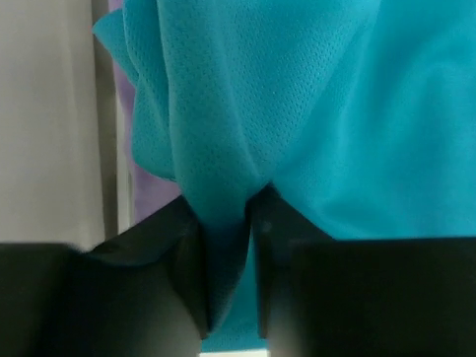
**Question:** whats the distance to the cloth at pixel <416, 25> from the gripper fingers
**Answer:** Close to 0.102 m.

